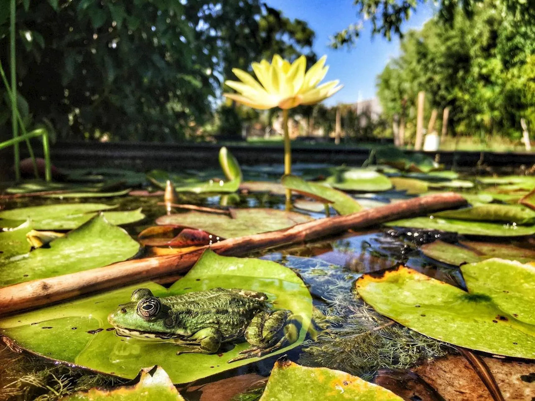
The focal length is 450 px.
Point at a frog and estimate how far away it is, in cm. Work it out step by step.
Position in the image: (207, 321)
Edge pixels: (109, 315), (295, 328)
Apparent size = sqrt((295 - 109)**2 + (328 - 315)**2) = 186 px
Real size ~ 7.5 cm
Distance = focal length * real size / apparent size = 450 * 7.5 / 186 = 18.1 cm
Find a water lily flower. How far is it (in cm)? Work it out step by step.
Position in the image: (283, 90)
Edge pixels: (223, 94), (342, 85)
Apparent size = sqrt((342 - 223)**2 + (94 - 85)**2) = 119 px
Real size ~ 9.3 cm
Distance = focal length * real size / apparent size = 450 * 9.3 / 119 = 35.2 cm
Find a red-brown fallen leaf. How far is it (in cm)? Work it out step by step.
Position in the image: (176, 237)
Edge pixels: (137, 236), (223, 238)
Apparent size = sqrt((223 - 137)**2 + (238 - 236)**2) = 86 px
Real size ~ 5.3 cm
Distance = focal length * real size / apparent size = 450 * 5.3 / 86 = 27.7 cm
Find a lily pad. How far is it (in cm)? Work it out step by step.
Position in the image: (236, 223)
Edge pixels: (156, 222), (312, 219)
Apparent size = sqrt((312 - 156)**2 + (222 - 219)**2) = 156 px
Real size ~ 10.9 cm
Distance = focal length * real size / apparent size = 450 * 10.9 / 156 = 31.4 cm
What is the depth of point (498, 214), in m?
0.320
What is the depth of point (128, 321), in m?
0.173
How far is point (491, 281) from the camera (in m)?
0.220
